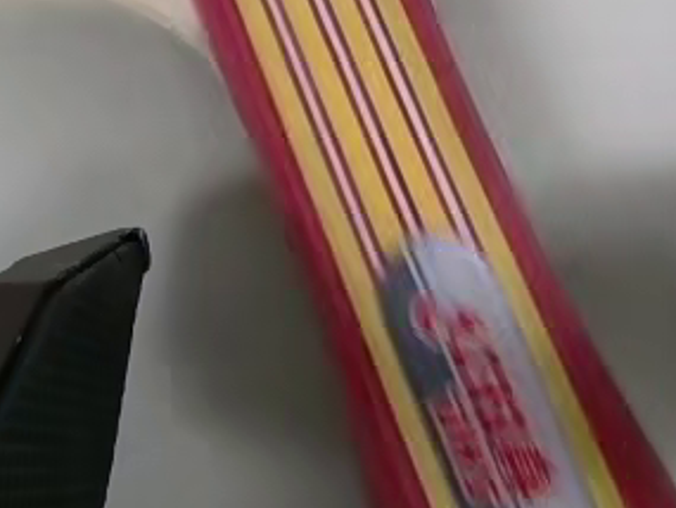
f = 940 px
Operator: Distance between the point at (345,212) and the point at (24,84) please
Use inches. A rough figure will do. Answer in a sentence.
Robot: The distance is about 2 inches.
Operator: depth of the point at (345,212)
Use inches. A rough figure will do. Tell me briefly.
Robot: Approximately 4 inches.
Operator: is the point at (639,236) further away than 7 inches from cam
(yes/no)
Robot: no
